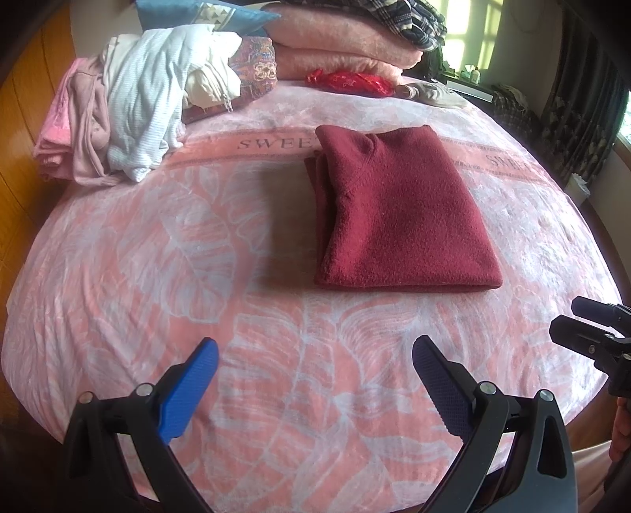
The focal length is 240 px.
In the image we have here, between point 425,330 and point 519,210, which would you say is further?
point 519,210

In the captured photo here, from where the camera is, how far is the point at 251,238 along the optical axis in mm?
304

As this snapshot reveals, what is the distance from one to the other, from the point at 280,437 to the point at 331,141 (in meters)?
0.349

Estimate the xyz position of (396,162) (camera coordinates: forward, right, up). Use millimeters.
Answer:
(304, 116, 148)

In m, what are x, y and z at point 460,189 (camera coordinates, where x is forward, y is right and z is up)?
(0.273, 0.197, 0.106)

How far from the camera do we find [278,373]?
0.719ft

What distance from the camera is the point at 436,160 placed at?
0.301 m

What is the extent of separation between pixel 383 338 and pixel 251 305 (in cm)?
14.4

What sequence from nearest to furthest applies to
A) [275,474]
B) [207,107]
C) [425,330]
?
[275,474], [425,330], [207,107]

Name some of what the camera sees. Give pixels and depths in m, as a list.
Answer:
- red pouch (350, 81): 0.610 m
- pink leaf-patterned blanket (157, 256): 0.293 m
- dark red knitted garment (398, 213): 0.267 m

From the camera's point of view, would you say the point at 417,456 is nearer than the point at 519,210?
Yes

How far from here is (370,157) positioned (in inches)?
12.06

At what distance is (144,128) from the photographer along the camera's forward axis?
1.161 ft

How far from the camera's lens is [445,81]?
1.055 metres

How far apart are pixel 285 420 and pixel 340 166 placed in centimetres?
28.3

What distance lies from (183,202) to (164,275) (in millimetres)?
143

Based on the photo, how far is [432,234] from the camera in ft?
0.829

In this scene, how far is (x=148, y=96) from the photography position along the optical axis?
12.88 inches
